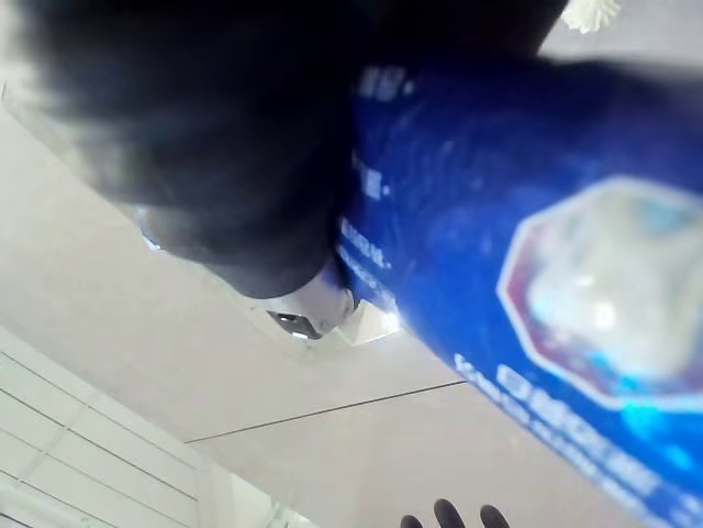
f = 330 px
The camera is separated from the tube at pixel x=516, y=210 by 5.2 centimetres.
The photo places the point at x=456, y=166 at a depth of 5.7 centimetres.
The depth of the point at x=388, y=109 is 6.2 centimetres.
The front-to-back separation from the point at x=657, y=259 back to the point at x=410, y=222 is 2.5 centimetres.
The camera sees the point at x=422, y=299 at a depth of 7.5 centimetres.
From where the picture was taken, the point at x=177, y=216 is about 6.6 centimetres away.
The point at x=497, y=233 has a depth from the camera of 5.5 centimetres.
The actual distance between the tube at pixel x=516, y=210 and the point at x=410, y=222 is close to 2.2 centimetres.
